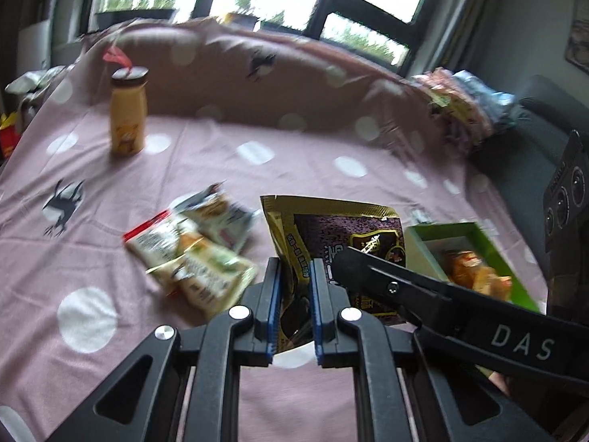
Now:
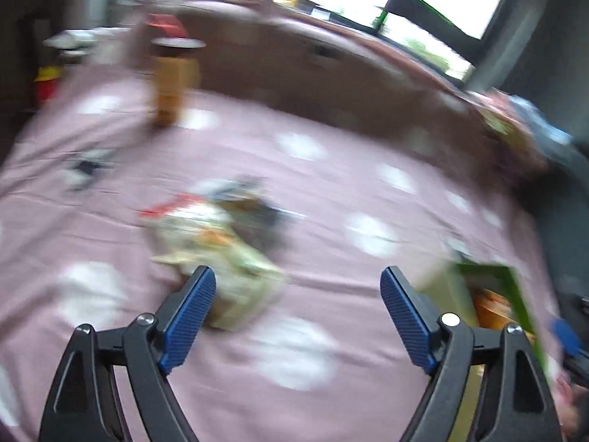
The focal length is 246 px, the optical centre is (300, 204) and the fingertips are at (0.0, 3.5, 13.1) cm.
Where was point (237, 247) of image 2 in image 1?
[214, 248]
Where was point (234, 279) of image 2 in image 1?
[218, 277]
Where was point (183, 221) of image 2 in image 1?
[161, 235]
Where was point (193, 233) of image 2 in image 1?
[173, 245]
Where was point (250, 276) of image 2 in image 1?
[230, 272]
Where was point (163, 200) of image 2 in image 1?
[137, 221]
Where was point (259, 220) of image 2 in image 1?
[229, 221]
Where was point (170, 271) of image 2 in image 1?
[159, 282]
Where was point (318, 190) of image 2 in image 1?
[279, 188]
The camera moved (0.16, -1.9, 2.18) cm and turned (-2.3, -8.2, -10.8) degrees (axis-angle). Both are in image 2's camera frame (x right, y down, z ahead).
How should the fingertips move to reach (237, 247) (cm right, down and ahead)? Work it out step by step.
In image 1: (214, 248)
Lens distortion: small
Without the rotation = (214, 248) rotated by (2.3, 8.2, 10.8) degrees = (247, 223)
Parallax in y = 223 - 247 = -24 px
Pixels from centre = 223 - 204 = 19 px
Depth = (focal length * move down - pixels from centre * move ahead) / parallax = (246 * (-1.9) - 19 * 2.18) / (-24) = (-467.4 - 41.42) / (-24) = -508.82 / (-24) = 21.2 cm
Right of the camera ≈ -5.7 cm
Down from the camera ≈ 3.8 cm
From the fingertips = (right, down, depth) - fingertips = (-5.7, 3.8, 21.2) - (0.0, 3.5, 13.1) = (-5.7, 0.3, 8.1) cm
Between the fingers? no
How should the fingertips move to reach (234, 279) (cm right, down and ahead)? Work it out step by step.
In image 1: (218, 277)
Lens distortion: small
Without the rotation = (218, 277) rotated by (2.3, 8.2, 10.8) degrees = (245, 251)
Parallax in y = 251 - 279 = -28 px
Pixels from centre = 251 - 204 = 47 px
Depth = (focal length * move down - pixels from centre * move ahead) / parallax = (246 * (-1.9) - 47 * 2.18) / (-28) = (-467.4 - 102.46) / (-28) = -569.86 / (-28) = 20.4 cm
Right of the camera ≈ -5.8 cm
Down from the camera ≈ 6.6 cm
From the fingertips = (right, down, depth) - fingertips = (-5.8, 6.6, 20.4) - (0.0, 3.5, 13.1) = (-5.8, 3.1, 7.3) cm
Between the fingers? no
